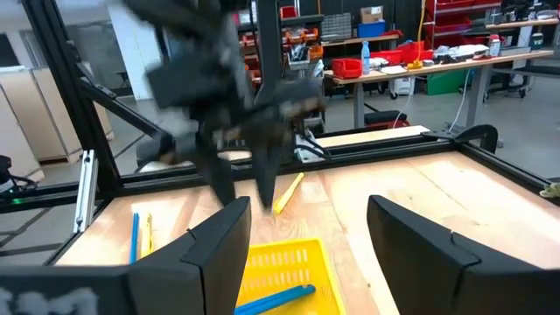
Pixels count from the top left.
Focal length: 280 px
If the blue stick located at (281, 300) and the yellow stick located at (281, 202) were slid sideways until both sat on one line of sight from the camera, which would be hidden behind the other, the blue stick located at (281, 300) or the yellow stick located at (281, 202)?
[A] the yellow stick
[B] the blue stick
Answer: [A]
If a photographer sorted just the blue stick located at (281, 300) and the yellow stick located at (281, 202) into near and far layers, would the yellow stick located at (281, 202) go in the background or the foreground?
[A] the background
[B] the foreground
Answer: [A]
